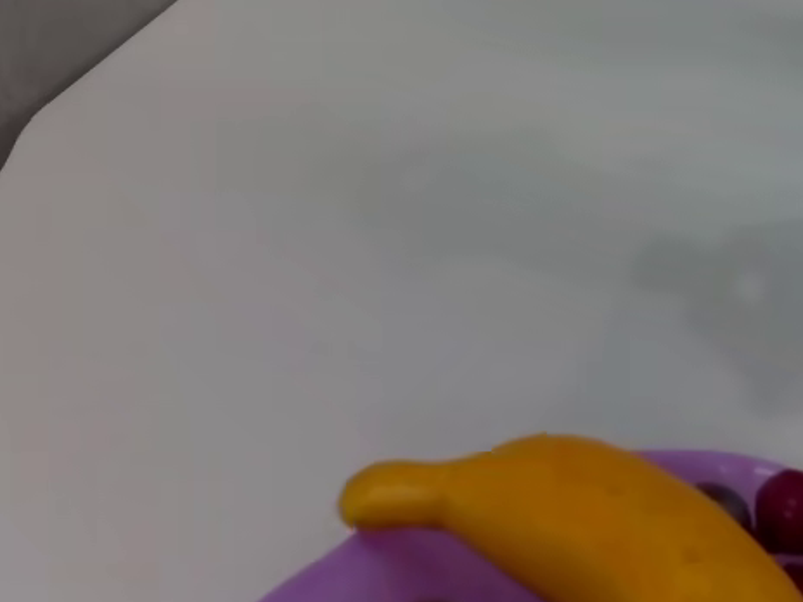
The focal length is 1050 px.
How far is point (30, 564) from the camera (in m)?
0.36
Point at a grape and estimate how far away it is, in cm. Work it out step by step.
Pixel: (796, 514)
Opposite edges: (796, 471), (796, 554)
Apparent size = 554 − 471 = 83 px
Real size ≈ 2.3 cm
Depth = focal length × real size / apparent size = 1050 × 2.3 / 83 = 29.1 cm
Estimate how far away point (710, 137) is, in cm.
44.5
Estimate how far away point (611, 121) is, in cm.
46.4
